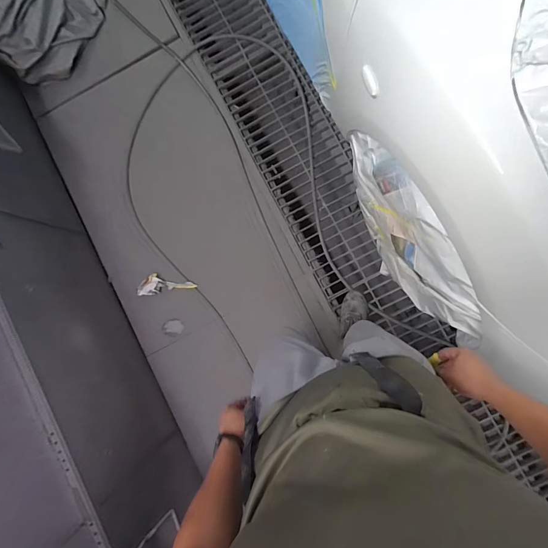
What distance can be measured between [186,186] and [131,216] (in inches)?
10.83

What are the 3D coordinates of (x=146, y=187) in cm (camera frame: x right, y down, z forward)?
(-55.2, -37.7, 148.5)

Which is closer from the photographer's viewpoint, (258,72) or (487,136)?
(487,136)

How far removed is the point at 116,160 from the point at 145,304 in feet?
2.071

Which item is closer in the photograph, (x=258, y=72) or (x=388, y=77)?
(x=388, y=77)

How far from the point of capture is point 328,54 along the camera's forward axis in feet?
2.849

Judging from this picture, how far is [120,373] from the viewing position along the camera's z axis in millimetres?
1220

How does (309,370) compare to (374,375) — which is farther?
(309,370)

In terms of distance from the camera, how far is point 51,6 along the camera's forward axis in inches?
59.89

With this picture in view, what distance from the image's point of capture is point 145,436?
1.163m

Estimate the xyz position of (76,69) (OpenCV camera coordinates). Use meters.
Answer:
(-0.917, -0.953, 1.600)

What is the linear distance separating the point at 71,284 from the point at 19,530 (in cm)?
77.7

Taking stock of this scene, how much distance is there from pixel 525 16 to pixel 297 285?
104.6cm

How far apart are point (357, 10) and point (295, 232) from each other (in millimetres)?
831

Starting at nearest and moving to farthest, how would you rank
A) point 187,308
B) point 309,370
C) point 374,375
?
point 374,375, point 309,370, point 187,308

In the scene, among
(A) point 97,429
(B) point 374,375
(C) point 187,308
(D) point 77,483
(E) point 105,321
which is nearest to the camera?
(B) point 374,375

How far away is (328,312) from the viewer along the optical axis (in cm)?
138.4

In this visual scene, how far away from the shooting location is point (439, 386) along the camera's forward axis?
487 mm

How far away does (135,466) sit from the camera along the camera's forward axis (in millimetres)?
1093

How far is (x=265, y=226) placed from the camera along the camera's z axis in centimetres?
145.4

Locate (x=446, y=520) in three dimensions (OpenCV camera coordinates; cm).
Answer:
(12.2, 17.4, 23.6)

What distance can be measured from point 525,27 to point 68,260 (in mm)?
1485

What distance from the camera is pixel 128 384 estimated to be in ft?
4.022
